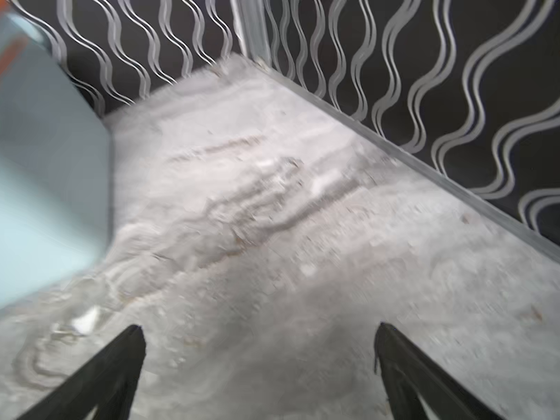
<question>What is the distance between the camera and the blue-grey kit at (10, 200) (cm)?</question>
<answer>13.7 cm.</answer>
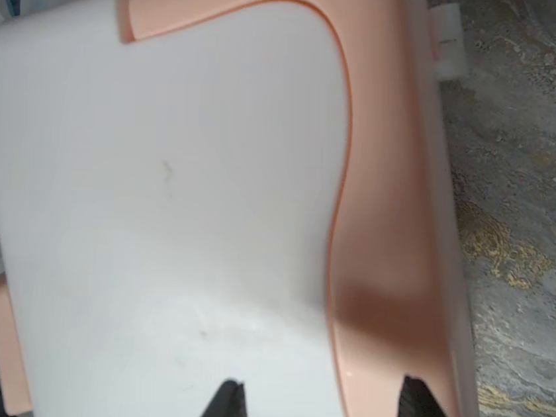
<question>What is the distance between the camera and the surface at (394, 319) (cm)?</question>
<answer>11.7 cm.</answer>
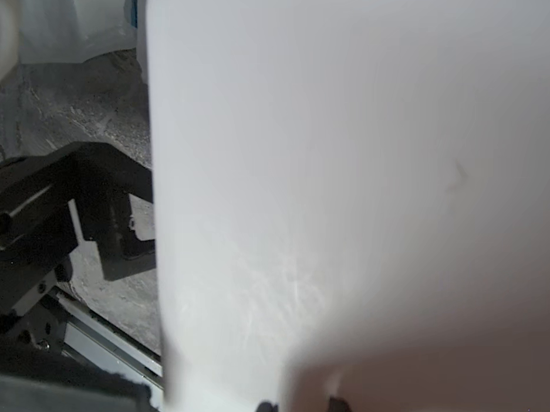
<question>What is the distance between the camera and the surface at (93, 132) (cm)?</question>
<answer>31.3 cm.</answer>
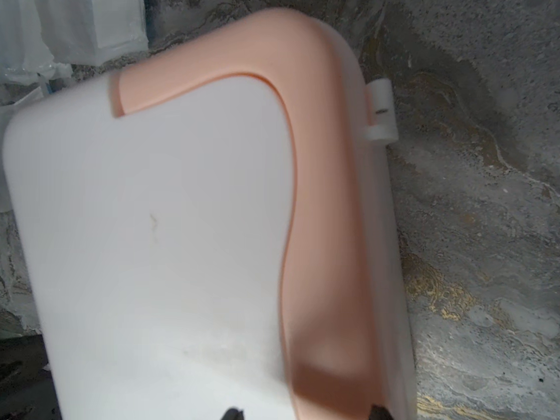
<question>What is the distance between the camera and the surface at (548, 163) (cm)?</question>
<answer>20.0 cm.</answer>
